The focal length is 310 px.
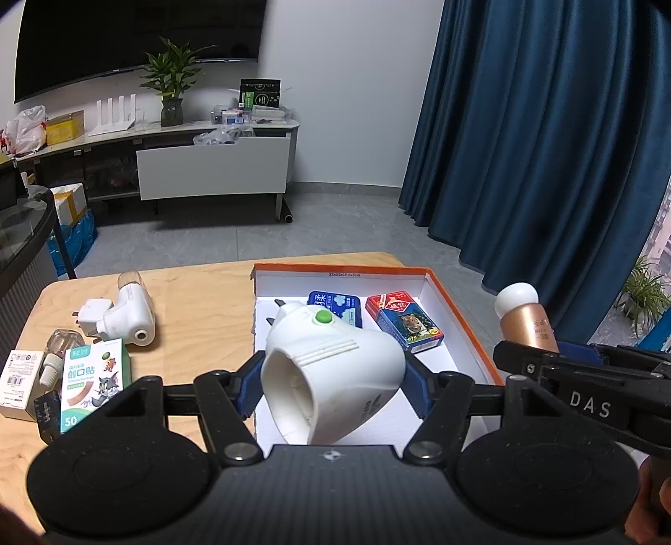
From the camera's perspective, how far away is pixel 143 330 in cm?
26.8

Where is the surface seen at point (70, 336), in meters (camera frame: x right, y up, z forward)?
(-0.286, -0.053, 0.244)

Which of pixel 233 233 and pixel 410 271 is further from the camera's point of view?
pixel 233 233

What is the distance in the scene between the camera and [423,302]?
1.341ft

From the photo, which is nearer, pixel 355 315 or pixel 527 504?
pixel 527 504

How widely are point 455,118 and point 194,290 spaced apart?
4.663 ft

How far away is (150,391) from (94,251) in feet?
4.421

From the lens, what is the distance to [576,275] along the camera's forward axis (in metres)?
0.830

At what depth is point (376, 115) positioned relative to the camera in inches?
59.72

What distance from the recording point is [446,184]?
1357mm

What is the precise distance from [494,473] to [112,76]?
1.794m

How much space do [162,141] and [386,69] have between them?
3.827ft

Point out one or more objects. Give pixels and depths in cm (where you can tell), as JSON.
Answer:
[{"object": "plaster box", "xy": [94, 384], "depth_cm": 20.4}, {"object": "small glass vial", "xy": [61, 348]}, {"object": "red-blue card pack", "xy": [403, 321], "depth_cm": 35.4}, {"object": "white carton", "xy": [19, 386]}, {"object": "wooden table", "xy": [201, 289], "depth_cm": 37.8}, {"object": "orange-rimmed white box", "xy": [447, 360], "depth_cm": 33.9}]

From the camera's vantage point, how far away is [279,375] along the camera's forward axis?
123mm

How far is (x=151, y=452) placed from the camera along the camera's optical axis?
0.052m

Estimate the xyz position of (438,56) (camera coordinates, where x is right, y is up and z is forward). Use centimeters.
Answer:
(52.5, 117.6, 120.7)

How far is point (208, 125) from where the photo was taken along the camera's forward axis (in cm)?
109.7

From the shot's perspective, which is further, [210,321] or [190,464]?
[210,321]
